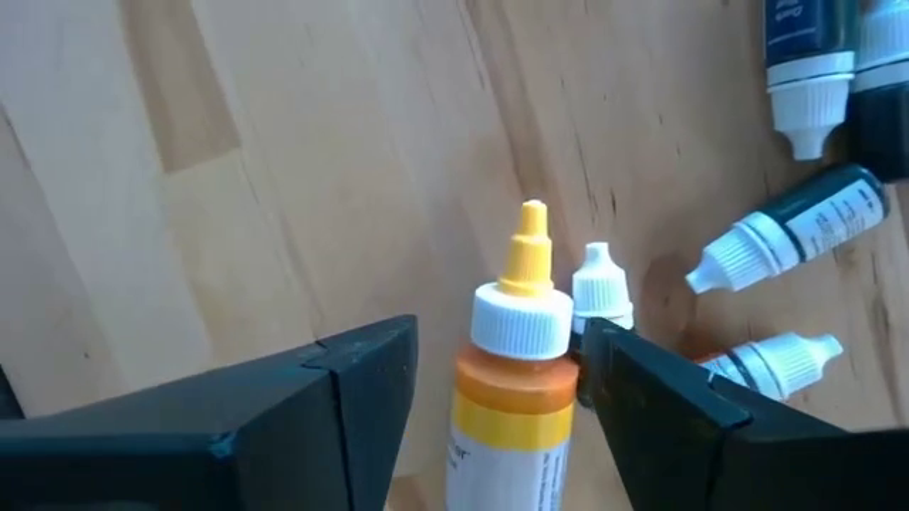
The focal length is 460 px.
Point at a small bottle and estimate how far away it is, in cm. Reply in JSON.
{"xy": [834, 206], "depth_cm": 11.3}
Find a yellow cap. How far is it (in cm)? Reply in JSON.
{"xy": [526, 281], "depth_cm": 12.0}
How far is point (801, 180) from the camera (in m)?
0.129
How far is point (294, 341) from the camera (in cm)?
16.2
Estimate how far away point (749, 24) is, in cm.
12.5
